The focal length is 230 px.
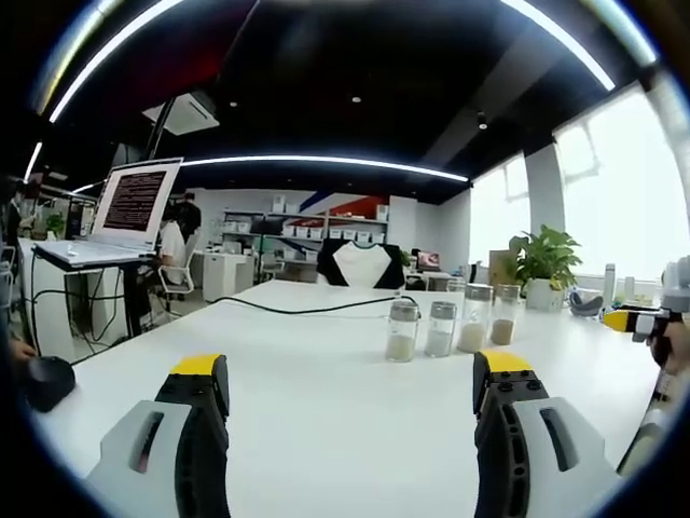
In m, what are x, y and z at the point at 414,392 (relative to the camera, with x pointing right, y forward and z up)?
(0.075, 0.233, -0.164)

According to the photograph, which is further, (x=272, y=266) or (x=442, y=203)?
(x=442, y=203)

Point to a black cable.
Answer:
(313,311)

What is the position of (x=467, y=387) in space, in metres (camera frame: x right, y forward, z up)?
(0.149, 0.232, -0.170)

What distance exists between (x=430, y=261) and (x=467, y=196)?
1.84 metres

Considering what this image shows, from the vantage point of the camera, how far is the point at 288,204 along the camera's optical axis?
5082 mm

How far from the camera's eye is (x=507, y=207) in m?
2.81

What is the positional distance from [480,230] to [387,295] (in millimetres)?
3370

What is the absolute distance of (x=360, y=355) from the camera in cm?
33.9

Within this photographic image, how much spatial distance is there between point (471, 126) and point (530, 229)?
155.8cm

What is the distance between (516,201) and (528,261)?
2.58 m

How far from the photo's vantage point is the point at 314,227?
200.04 inches

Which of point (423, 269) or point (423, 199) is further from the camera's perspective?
point (423, 199)

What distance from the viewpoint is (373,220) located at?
5075 millimetres

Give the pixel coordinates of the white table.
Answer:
[323,389]

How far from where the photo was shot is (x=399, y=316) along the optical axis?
31.9cm

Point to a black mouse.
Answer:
(38,384)

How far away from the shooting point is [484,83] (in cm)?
151.0

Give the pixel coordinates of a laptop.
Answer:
(119, 216)

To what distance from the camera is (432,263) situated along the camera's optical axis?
3.26 metres

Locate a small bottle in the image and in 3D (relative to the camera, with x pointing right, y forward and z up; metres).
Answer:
(402, 331), at (0.074, 0.316, -0.110)

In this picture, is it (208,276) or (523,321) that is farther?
(208,276)
